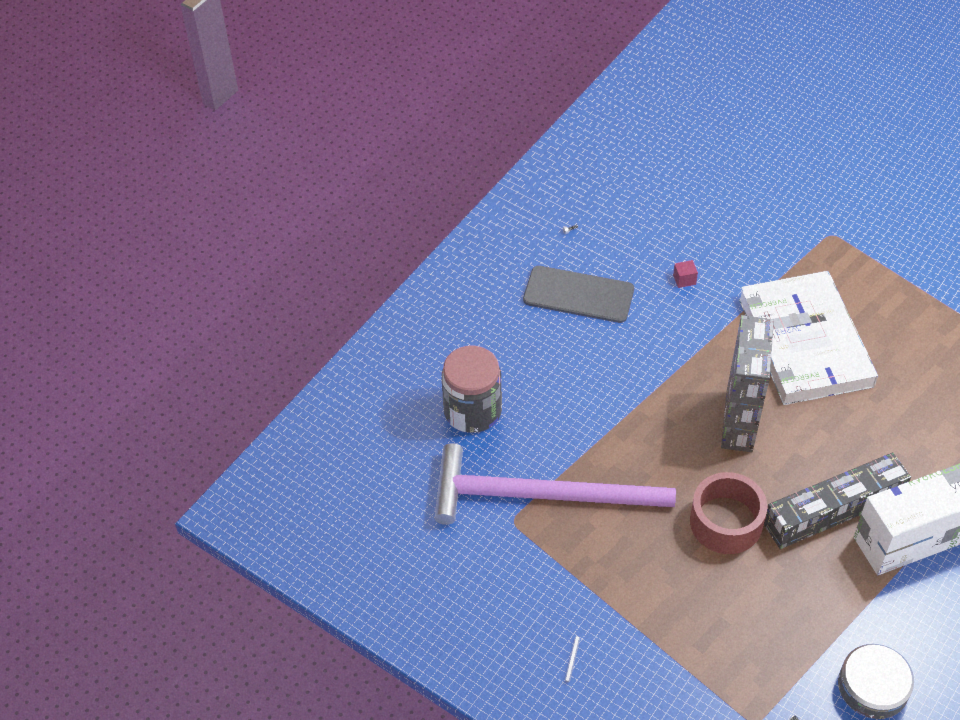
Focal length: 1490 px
| depth to the book at (810, 338) | 208 cm |
| depth of the phone at (579, 294) | 216 cm |
| spatial distance the hammer at (534, 489) to the box at (831, 500) | 38 cm |
| depth of the box at (831, 500) | 189 cm |
| the hammer at (534, 489) depth estimate | 194 cm |
| Distance (point (475, 482), the book at (810, 338)) | 52 cm |
